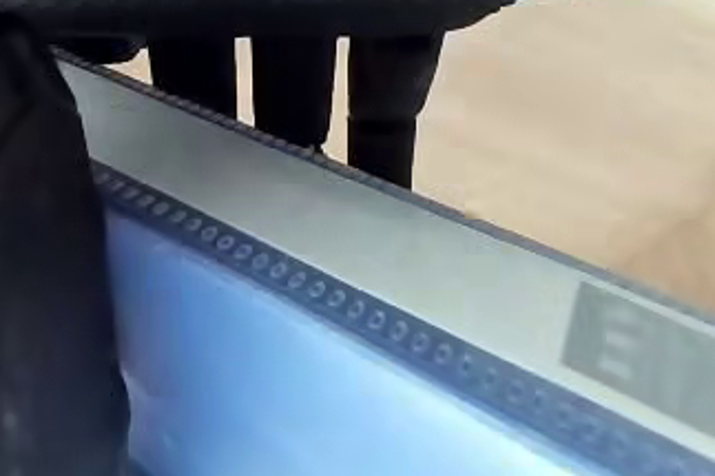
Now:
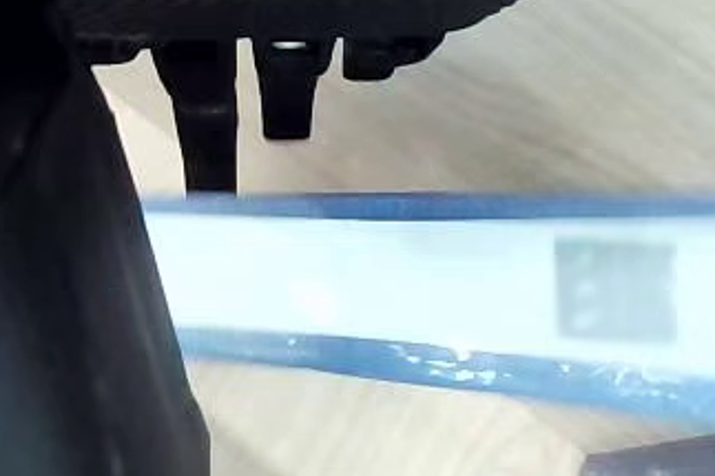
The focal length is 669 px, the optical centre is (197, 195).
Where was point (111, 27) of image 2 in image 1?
on the gripper
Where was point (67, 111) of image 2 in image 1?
on the gripper
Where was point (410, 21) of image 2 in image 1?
on the gripper
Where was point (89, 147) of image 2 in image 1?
on the gripper
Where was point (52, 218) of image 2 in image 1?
on the gripper
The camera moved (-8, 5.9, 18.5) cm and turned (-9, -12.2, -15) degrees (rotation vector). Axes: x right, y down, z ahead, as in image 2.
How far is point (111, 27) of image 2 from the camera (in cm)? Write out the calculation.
In image 1: it moves with the camera, so can't triangulate
Estimated depth: about 7.5 cm
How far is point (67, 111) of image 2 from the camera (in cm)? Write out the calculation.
In image 1: it moves with the camera, so can't triangulate
Estimated depth: about 5.8 cm
